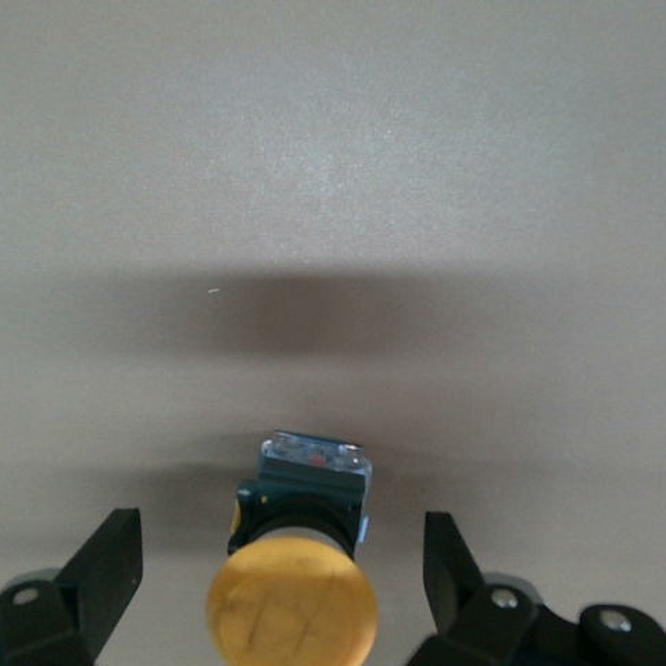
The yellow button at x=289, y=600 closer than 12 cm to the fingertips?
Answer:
Yes.
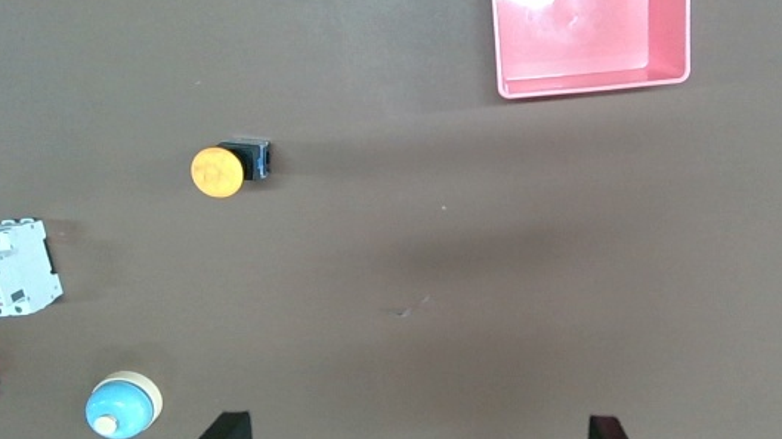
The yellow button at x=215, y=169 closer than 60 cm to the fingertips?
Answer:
Yes.
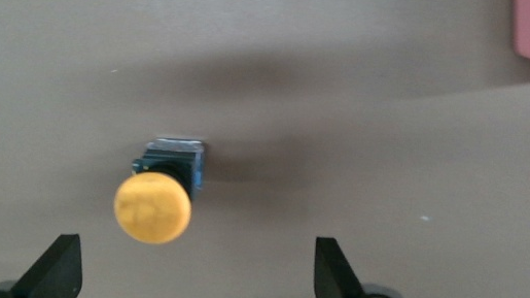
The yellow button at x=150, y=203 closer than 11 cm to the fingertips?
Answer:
Yes.
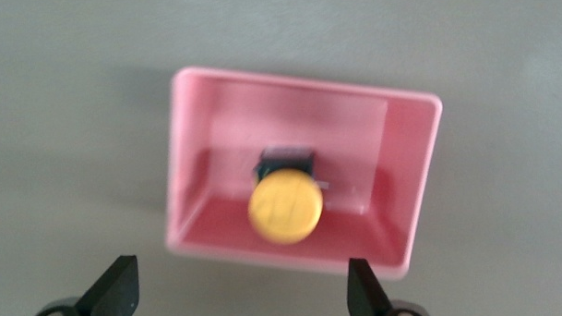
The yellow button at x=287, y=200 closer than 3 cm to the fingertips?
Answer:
No.
